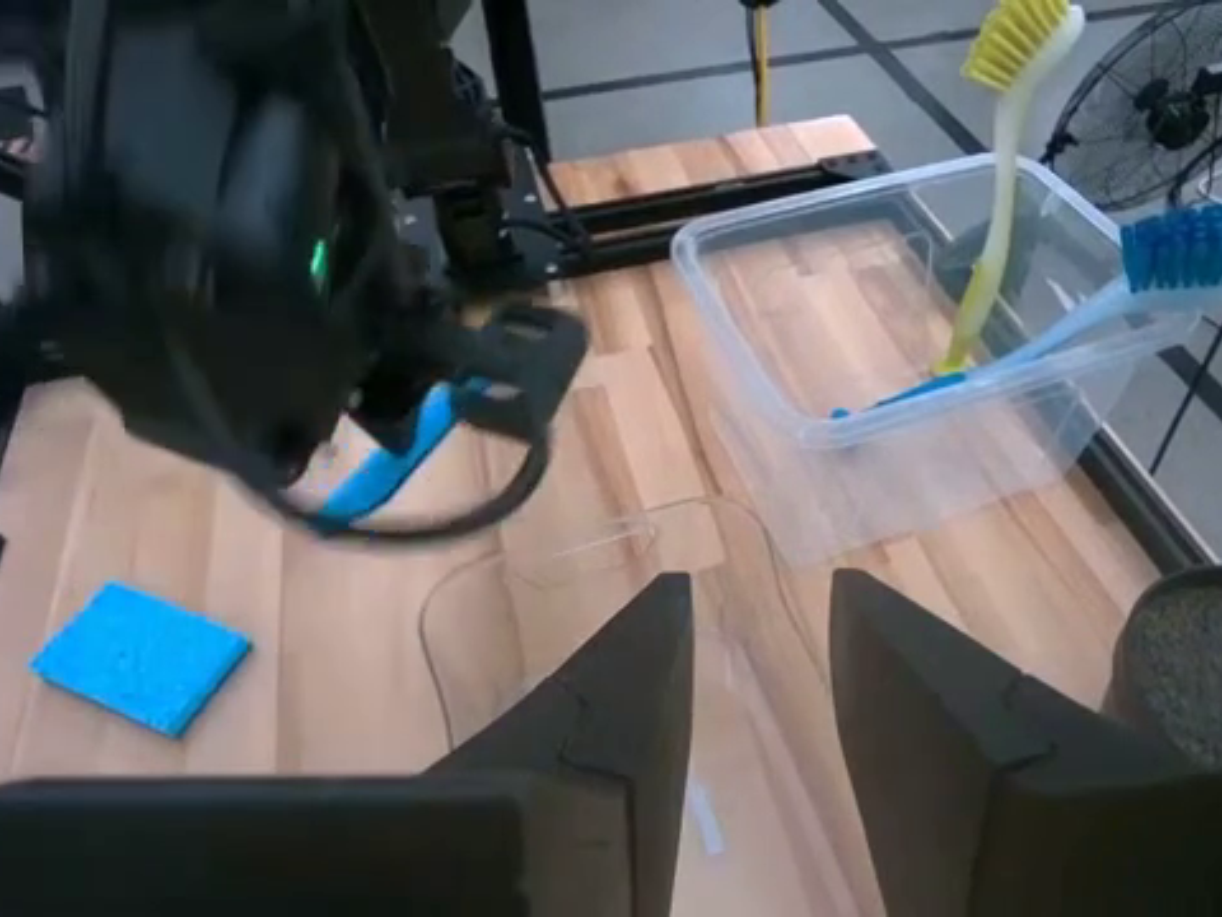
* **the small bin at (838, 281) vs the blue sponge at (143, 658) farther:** small bin
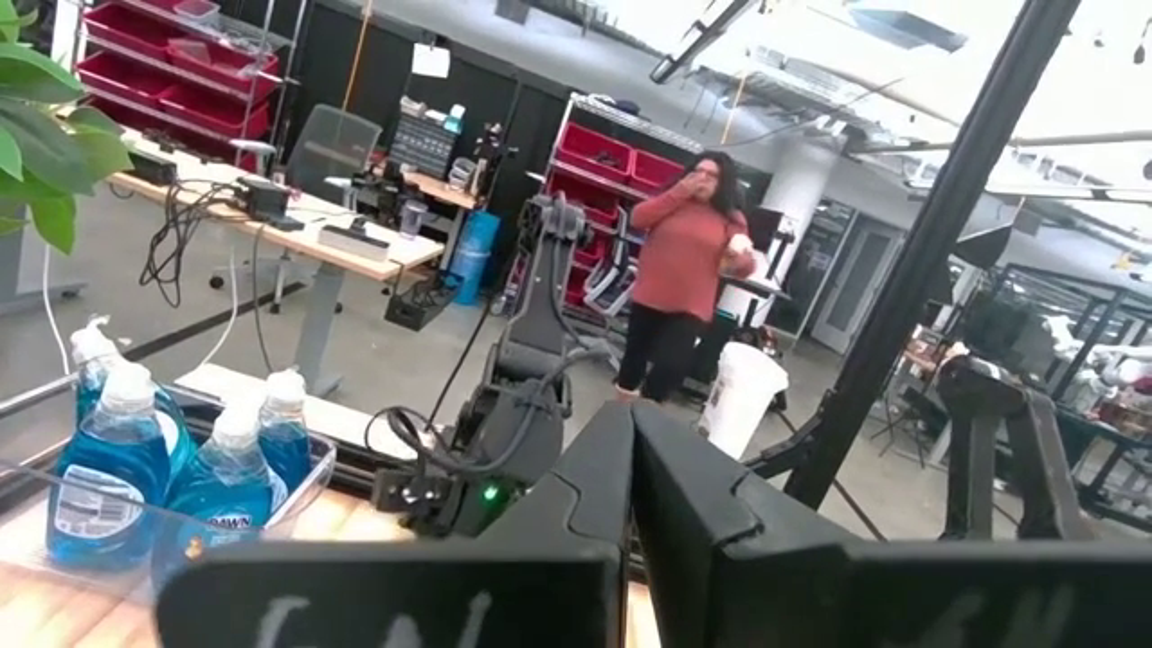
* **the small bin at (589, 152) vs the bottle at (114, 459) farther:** small bin
